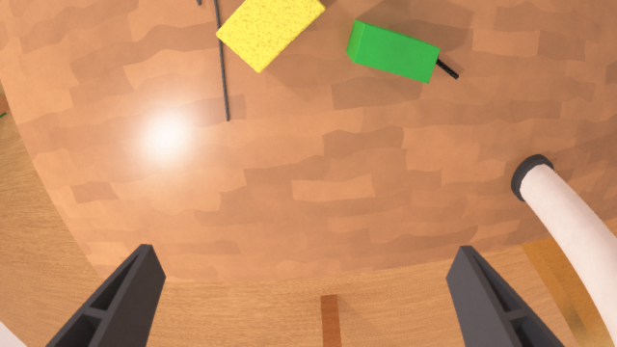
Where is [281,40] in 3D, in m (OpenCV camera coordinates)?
(-0.030, -0.146, 0.323)

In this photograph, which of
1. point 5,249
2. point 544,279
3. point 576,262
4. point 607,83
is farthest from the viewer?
point 5,249

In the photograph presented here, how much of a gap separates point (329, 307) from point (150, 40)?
1587mm

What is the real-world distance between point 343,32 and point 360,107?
0.101m

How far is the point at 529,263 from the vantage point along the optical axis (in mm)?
1656

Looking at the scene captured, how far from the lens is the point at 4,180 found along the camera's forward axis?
1.245 meters

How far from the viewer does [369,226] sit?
20.06 inches

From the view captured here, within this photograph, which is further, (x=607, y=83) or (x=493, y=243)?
(x=493, y=243)

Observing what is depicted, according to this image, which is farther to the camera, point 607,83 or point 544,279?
point 544,279

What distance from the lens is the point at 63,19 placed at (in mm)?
310

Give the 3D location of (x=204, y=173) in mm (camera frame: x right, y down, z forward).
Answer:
(-154, 1, 449)

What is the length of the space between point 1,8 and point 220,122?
17.50 inches

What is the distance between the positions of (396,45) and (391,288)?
5.384ft

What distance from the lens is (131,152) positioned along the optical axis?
0.427m

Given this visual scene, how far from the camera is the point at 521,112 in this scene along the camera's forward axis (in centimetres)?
40.0

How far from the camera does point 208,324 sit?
73.84 inches

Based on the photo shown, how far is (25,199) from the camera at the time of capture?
51.77 inches
